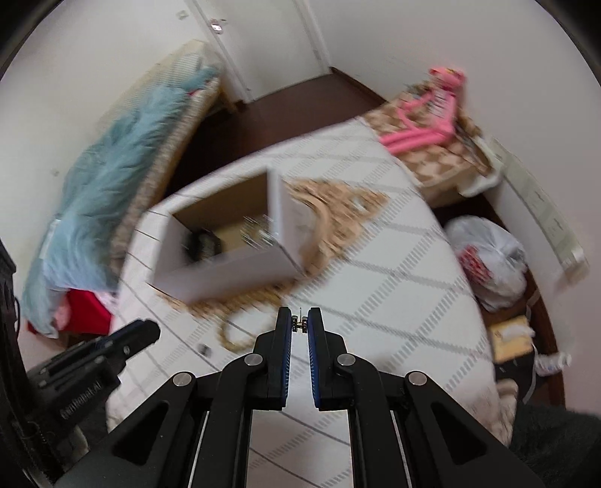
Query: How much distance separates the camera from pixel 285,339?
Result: Around 88 millimeters.
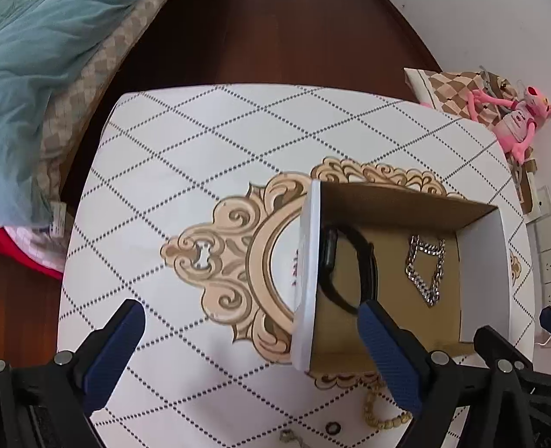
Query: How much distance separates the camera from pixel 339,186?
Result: Around 176 millimeters.
